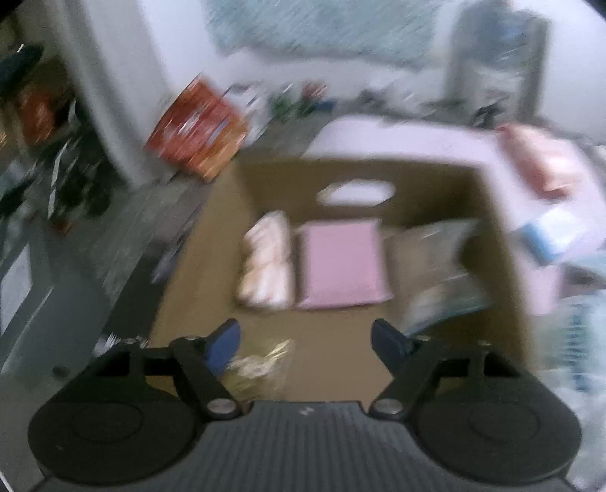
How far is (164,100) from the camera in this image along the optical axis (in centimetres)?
114.0

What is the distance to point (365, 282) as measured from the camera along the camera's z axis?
29.9 centimetres

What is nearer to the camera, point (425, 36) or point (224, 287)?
point (224, 287)

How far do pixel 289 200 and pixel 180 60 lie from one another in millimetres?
1385

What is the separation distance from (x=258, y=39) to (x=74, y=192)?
1.600 meters

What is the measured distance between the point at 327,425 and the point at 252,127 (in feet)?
5.105

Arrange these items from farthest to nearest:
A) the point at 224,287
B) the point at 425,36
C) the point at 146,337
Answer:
the point at 425,36
the point at 146,337
the point at 224,287

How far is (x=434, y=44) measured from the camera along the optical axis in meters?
1.145

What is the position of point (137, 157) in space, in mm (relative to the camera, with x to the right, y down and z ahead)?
(-939, -538, 1296)

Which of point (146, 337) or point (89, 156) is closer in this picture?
point (146, 337)

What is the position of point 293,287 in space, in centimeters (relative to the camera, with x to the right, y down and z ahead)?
(-1.5, 4.0, 33.3)

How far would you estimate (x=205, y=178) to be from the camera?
1243 mm

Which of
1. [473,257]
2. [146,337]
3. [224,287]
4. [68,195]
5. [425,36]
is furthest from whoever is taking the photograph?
[68,195]

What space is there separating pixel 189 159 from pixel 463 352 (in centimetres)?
134.4

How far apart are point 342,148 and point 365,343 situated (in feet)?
1.205

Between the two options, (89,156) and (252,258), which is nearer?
(252,258)

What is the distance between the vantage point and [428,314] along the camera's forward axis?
0.842 feet

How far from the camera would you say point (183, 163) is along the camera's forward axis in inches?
46.63

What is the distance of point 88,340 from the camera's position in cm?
64.3

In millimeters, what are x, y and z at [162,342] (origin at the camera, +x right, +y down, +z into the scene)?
(-115, 70, 196)

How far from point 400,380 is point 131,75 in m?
1.571

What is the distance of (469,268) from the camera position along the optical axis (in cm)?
25.9

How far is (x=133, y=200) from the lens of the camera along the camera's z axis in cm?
129.0
